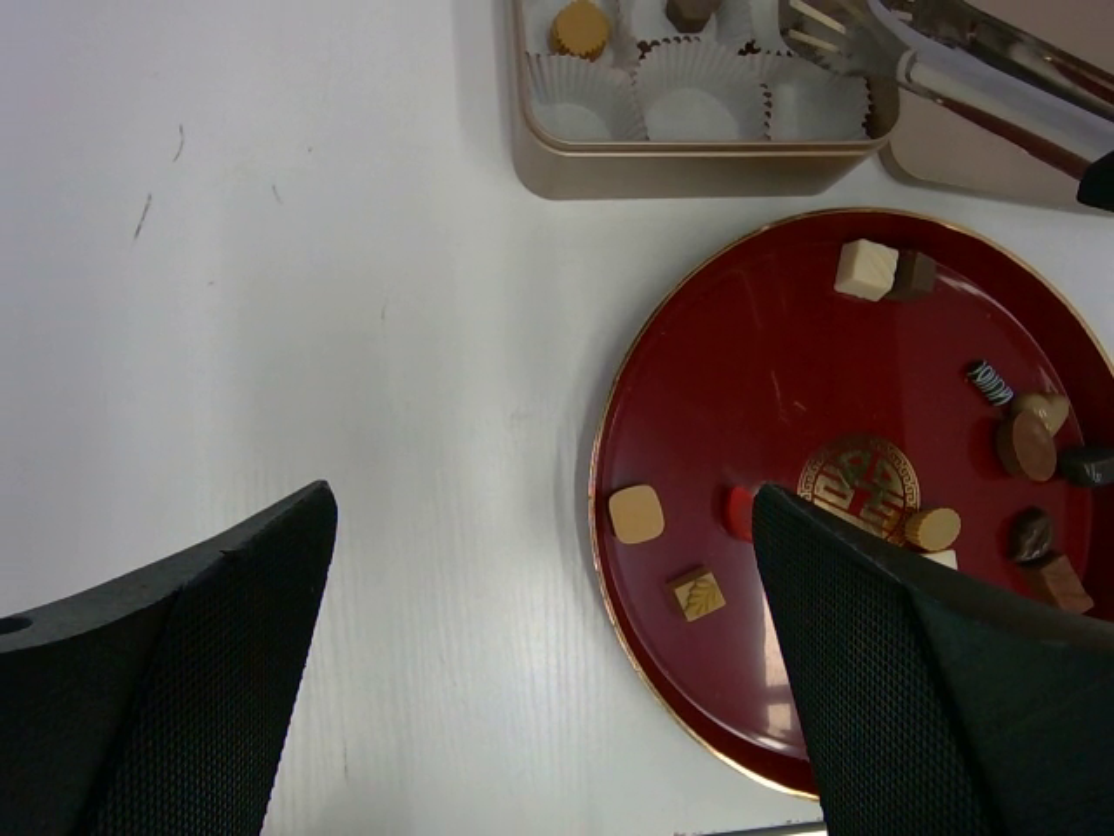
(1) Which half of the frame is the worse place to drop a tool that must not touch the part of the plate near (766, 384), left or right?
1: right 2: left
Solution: 1
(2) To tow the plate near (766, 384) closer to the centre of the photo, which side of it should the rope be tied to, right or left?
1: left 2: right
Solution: 1
